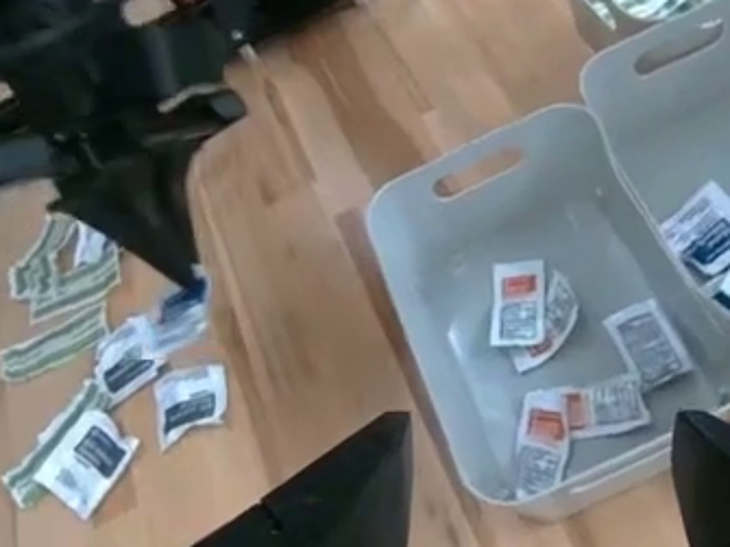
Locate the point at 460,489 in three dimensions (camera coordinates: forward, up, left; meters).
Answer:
(0.376, -0.117, -0.052)

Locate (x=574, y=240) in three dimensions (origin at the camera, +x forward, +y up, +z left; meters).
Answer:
(0.425, 0.021, -0.129)

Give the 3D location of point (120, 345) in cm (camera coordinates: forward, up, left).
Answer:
(51.6, -5.0, 16.4)

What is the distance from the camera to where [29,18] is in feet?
1.22

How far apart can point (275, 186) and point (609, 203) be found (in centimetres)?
25.2

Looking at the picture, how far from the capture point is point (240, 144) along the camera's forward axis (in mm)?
586

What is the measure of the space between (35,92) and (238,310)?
18.3 centimetres

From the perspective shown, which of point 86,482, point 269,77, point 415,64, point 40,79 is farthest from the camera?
point 269,77

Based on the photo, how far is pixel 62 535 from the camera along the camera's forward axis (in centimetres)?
46.0

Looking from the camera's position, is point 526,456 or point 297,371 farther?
point 297,371

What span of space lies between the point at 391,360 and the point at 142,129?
0.611 feet

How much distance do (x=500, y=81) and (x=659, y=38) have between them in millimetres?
147

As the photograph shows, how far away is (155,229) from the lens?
39.8 cm

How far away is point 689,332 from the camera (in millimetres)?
355

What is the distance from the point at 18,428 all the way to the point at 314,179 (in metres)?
0.26

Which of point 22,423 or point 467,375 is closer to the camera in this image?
point 467,375

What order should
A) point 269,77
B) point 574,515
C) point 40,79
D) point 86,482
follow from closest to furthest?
1. point 574,515
2. point 40,79
3. point 86,482
4. point 269,77

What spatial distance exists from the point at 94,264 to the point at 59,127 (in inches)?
8.42

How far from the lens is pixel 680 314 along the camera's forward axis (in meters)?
0.36

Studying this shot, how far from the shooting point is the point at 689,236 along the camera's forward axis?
389 millimetres

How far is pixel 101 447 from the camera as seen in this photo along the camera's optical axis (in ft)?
1.57

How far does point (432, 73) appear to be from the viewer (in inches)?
21.64

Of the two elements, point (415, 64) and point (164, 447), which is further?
point (415, 64)
